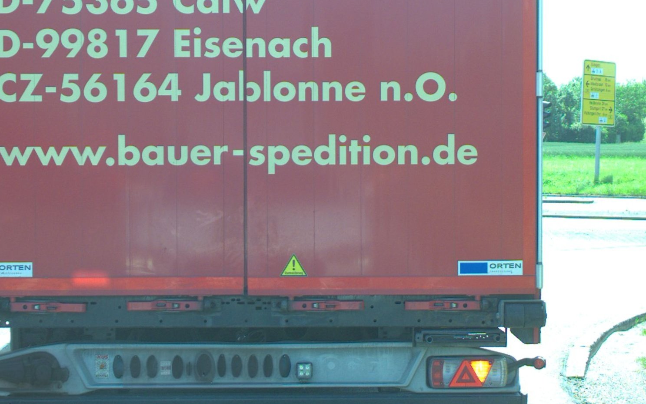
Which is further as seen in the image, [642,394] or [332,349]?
[642,394]

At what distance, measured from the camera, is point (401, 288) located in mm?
6304

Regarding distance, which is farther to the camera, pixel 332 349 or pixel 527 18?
pixel 332 349

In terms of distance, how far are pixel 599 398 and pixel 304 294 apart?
4.30 meters

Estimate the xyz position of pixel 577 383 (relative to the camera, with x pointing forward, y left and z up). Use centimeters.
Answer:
(1053, -179, -127)

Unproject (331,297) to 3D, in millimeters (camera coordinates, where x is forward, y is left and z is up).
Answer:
(6329, -34, -404)

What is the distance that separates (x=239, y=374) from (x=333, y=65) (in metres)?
1.40

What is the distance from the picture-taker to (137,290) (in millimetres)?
6293

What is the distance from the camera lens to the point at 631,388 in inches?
416

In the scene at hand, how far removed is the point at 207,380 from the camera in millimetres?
6500

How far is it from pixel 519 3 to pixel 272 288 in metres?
1.59

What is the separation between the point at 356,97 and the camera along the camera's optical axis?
642cm

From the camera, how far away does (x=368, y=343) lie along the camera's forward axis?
8516 mm

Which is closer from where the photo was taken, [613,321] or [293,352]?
[293,352]

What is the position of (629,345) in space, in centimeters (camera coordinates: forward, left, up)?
(1265, -259, -121)

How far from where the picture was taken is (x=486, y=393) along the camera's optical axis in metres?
6.52

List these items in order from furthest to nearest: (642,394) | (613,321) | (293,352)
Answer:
(613,321)
(642,394)
(293,352)

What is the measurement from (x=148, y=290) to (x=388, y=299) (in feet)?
3.35

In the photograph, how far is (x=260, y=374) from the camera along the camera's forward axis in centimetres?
653

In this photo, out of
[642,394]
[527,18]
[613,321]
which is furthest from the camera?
[613,321]

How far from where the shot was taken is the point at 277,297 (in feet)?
20.8

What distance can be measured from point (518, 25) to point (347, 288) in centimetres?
132

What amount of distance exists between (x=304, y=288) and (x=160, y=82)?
1.06 metres
